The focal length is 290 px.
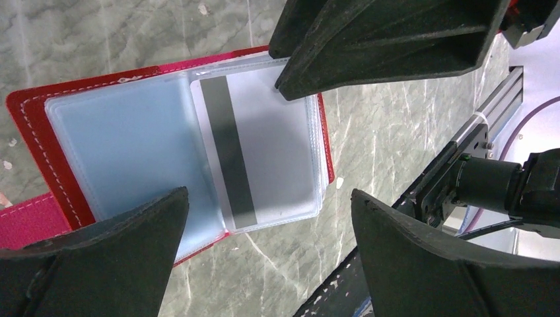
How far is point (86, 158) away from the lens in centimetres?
11.6

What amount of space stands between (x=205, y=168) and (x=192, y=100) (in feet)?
0.11

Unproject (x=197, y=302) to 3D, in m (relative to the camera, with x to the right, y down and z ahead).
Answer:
(-0.050, 0.087, 0.174)

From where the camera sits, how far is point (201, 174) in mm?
147

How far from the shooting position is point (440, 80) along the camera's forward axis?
0.32 metres

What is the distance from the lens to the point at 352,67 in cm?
11.9

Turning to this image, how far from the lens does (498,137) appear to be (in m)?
0.47

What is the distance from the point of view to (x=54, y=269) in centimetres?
6.2

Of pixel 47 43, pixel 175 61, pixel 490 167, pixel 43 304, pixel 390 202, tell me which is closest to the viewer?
pixel 43 304

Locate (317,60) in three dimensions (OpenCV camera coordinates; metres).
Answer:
(0.015, -0.039, 0.112)

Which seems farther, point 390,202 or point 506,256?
point 390,202

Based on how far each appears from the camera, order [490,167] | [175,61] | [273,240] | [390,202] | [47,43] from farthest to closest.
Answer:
[490,167]
[390,202]
[273,240]
[175,61]
[47,43]

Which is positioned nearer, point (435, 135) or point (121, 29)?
point (121, 29)

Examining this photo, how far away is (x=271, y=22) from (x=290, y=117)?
68mm

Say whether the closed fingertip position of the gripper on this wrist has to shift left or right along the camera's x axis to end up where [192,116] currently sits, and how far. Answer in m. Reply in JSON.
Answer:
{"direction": "left", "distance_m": 0.036}

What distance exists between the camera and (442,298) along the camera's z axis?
0.217ft

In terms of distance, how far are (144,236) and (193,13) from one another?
11.2 cm

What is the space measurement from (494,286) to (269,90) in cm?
11.6

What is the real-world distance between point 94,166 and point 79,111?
2.3 centimetres

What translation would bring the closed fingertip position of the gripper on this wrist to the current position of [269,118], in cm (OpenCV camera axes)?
(0.1, -3.9, -0.3)

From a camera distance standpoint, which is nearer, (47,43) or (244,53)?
(47,43)

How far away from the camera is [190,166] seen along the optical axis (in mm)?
143

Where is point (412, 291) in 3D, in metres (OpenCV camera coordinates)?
(0.038, 0.037, 0.080)

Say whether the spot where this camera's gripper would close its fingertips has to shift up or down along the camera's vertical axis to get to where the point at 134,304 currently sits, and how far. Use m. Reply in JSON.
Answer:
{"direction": "down", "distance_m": 0.032}

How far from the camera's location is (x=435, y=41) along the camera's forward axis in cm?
11.1

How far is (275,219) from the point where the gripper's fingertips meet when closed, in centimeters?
2.4
